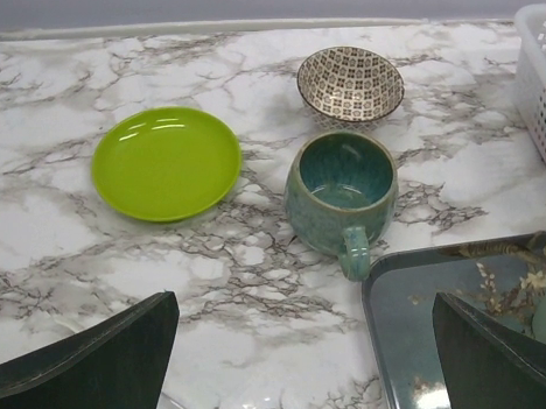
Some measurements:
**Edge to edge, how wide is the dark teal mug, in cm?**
9.8 cm or so.

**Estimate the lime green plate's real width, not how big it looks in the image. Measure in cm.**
About 14.9 cm, judging by the image.

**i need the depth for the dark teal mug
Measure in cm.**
Around 47.6 cm.

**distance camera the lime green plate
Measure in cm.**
I'd estimate 48.6 cm.

